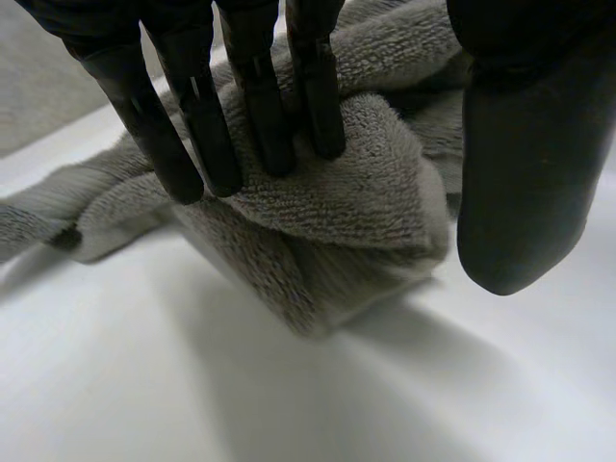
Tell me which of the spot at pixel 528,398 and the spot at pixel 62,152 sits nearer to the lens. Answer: The spot at pixel 528,398
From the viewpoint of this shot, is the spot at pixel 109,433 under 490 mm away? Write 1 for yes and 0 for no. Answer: 1
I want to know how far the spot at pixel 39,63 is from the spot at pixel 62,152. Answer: 151 mm
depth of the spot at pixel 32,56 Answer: 550 mm
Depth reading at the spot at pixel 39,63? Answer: 557 mm
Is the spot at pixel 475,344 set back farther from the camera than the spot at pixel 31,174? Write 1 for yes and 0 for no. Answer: 0
